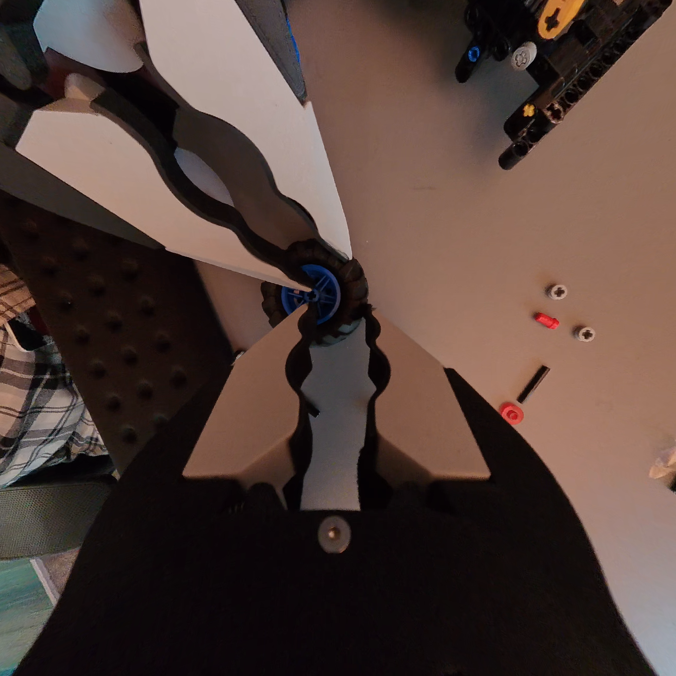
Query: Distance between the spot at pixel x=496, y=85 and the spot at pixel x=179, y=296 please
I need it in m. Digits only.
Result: 0.196
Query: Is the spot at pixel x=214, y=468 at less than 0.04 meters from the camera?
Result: No.
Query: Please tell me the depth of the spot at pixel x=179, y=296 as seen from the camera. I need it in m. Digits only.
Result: 0.160
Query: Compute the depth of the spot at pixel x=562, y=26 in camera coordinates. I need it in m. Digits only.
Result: 0.089
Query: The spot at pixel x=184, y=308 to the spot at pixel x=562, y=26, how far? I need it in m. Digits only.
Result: 0.190
